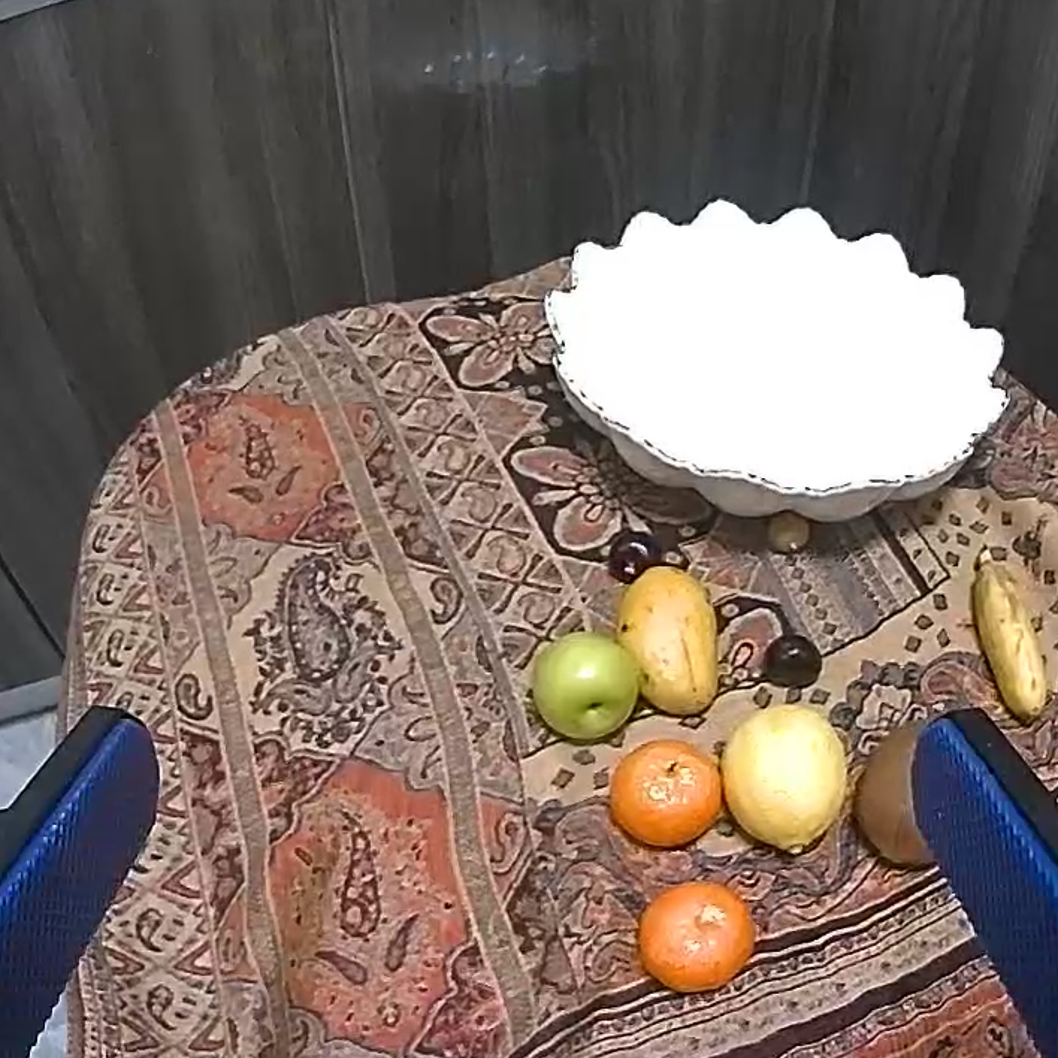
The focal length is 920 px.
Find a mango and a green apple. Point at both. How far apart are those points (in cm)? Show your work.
Mango: at (670, 638), depth ≈ 42.0 cm
Green apple: at (585, 683), depth ≈ 39.4 cm
Offset in the image plane ≈ 4.3 cm
Depth offset = 42.0 − 39.4 = 2.6 cm
Total distance = √(offset in the image plane² + depth offset²) = √(4.3² + 2.6²) = 5.0 cm
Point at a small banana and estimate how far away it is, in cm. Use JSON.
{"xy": [1010, 658], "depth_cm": 40.8}
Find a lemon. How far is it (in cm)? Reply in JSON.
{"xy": [782, 777], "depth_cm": 34.8}
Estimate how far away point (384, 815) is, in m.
0.383
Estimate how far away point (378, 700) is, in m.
0.426
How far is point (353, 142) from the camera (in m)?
0.655
